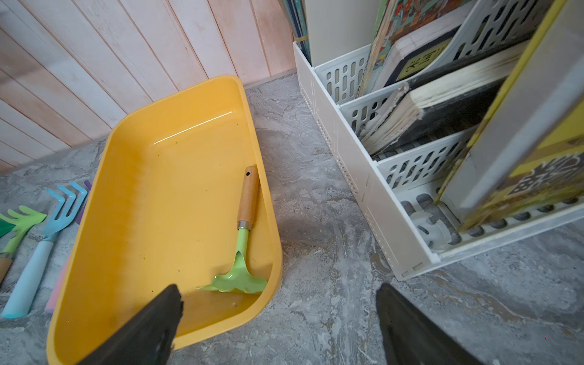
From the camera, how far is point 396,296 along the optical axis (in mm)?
81

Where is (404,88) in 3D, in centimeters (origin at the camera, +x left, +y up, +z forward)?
(-9.1, 6.3, 14.9)

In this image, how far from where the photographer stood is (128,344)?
6.3 centimetres

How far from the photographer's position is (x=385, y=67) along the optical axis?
0.216 m

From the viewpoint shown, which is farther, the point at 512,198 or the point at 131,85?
the point at 131,85

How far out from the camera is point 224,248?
275 millimetres

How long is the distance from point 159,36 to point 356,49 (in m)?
0.373

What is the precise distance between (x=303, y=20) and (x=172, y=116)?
274 millimetres

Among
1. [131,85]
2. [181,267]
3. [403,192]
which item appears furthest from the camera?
[131,85]

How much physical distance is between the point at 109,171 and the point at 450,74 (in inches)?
16.86

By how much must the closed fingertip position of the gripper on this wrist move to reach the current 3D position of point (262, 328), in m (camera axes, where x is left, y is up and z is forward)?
(0.020, -0.102, 0.129)

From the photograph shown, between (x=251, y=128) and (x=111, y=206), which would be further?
(x=111, y=206)

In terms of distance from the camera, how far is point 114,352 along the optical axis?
0.060 metres

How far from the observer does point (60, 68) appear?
42.2cm

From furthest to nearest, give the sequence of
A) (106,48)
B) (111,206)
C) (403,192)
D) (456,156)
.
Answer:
(106,48) → (111,206) → (403,192) → (456,156)

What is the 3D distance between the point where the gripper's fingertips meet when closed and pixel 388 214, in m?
0.135

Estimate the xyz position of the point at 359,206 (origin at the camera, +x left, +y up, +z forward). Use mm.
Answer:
(-102, -31, 260)

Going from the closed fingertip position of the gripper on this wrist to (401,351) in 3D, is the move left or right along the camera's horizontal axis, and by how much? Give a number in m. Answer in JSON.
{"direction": "right", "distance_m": 0.046}

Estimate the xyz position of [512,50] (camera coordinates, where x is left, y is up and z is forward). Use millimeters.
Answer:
(-165, 85, 144)

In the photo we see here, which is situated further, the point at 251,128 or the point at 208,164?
the point at 208,164

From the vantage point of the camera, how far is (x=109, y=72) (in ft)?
1.433

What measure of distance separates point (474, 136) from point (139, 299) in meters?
0.396

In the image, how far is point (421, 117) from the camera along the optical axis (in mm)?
146

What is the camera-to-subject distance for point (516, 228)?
145mm

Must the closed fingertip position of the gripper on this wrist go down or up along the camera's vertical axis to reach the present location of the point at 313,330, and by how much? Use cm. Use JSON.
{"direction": "down", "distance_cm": 9.5}

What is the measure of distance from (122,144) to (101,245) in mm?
168

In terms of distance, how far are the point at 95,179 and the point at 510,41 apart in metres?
0.468
